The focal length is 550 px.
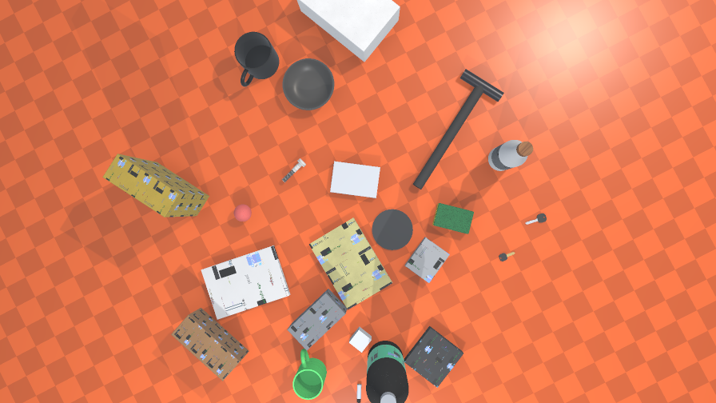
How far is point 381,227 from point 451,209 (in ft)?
0.580

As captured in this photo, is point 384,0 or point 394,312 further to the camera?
point 394,312

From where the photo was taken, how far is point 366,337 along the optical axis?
4.359ft

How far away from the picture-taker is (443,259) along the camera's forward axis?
4.387ft

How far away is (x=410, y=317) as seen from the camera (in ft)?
4.478

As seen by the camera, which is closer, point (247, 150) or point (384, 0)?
point (384, 0)

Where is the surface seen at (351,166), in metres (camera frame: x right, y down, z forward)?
(-0.017, -0.085, 1.354)

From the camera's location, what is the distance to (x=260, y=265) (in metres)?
1.361

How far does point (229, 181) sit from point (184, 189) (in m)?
0.155

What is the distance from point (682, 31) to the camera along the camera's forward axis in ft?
4.441

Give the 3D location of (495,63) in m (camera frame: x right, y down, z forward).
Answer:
(0.341, -0.341, 1.367)

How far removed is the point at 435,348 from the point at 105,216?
0.884 metres

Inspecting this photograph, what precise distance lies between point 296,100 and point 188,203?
36.2cm

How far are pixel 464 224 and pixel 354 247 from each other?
273mm

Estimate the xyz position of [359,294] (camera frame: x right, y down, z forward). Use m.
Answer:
(0.003, 0.228, 1.356)

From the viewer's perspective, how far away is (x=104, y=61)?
1397 millimetres

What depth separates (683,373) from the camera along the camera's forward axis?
4.405 ft

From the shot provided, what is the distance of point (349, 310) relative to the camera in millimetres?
1370

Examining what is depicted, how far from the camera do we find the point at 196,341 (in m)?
1.283

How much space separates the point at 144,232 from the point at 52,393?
0.466 m
